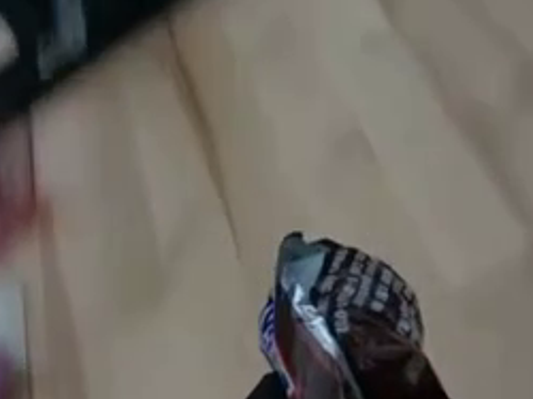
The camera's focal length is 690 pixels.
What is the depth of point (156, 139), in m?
0.476
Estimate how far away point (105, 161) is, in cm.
49.5
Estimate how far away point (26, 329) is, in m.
0.449
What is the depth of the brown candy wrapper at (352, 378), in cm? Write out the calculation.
Real size ≈ 1.9 cm
Edge pixels: (288, 396), (426, 358)
Size in the image = √((426 - 288)² + (396 - 358)²) = 143 px
Depth = focal length · real size / size in the image = 690 · 1.9 / 143 = 9.2 cm
